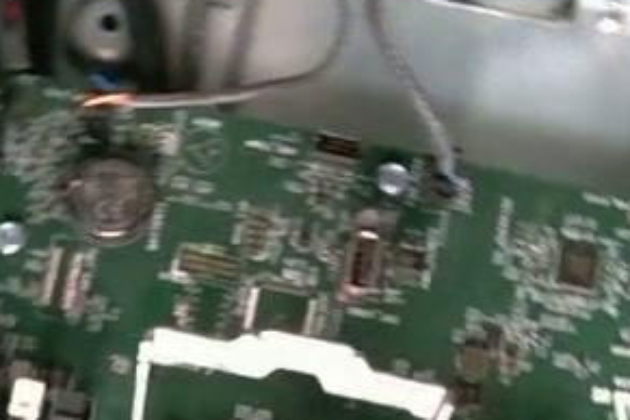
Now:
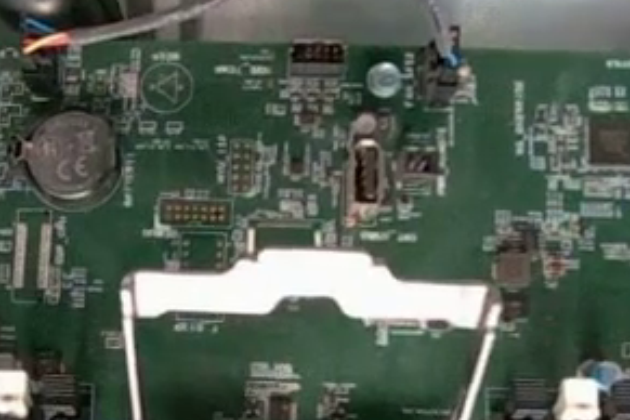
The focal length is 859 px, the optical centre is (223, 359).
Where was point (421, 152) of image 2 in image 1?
[413, 250]
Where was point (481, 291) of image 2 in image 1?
[440, 391]
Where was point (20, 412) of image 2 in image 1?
[31, 417]
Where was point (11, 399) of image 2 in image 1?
[26, 406]
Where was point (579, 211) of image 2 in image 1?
[539, 321]
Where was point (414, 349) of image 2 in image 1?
[377, 416]
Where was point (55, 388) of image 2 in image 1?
[65, 402]
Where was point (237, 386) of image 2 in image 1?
out of view
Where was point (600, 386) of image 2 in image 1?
out of view
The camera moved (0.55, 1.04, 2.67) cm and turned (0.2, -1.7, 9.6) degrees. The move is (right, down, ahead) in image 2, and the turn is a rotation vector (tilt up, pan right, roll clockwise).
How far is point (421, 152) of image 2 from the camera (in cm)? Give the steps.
In image 1: (413, 250)
Lens distortion: small
Corrected for the turn = (413, 250) rotated by (-0.2, 1.7, -9.6) degrees = (419, 220)
Parallax in y = 220 - 152 = 68 px
Pixels from centre = 220 - 359 = -139 px
Depth = (focal length × move down - pixels from centre × move ahead) / parallax = (859 × 1.04 - (-139) × 2.67) / 68 = (893.36 - (-371.13)) / 68 = 1264.49 / 68 = 18.6 cm
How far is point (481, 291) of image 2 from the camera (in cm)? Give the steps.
In image 1: (440, 391)
Lens distortion: small
Corrected for the turn = (440, 391) rotated by (-0.2, 1.7, -9.6) degrees = (470, 355)
Parallax in y = 355 - 291 = 64 px
Pixels from centre = 355 - 359 = -4 px
Depth = (focal length × move down - pixels from centre × move ahead) / parallax = (859 × 1.04 - (-4) × 2.67) / 64 = (893.36 - (-10.68)) / 64 = 904.04 / 64 = 14.1 cm
